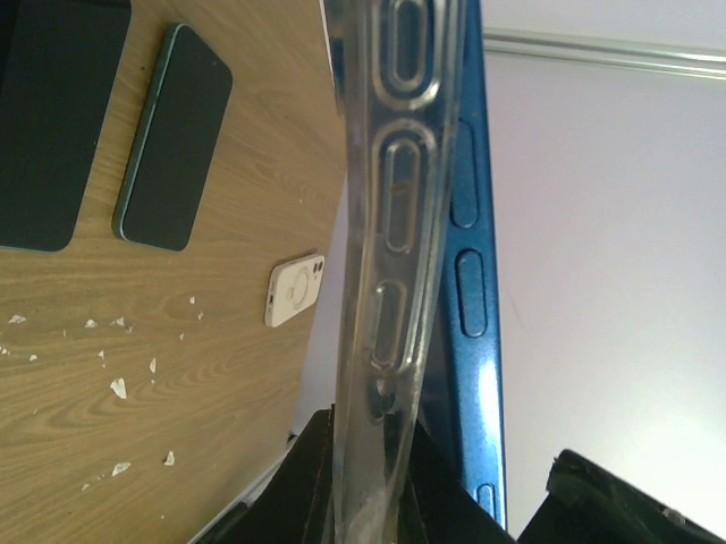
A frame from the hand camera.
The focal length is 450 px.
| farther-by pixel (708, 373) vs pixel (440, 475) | 58.4 centimetres |
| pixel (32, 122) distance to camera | 20.6 centimetres |
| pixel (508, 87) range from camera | 71.5 centimetres |
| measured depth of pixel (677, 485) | 65.5 centimetres |
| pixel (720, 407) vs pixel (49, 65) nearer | Pixel (49, 65) |
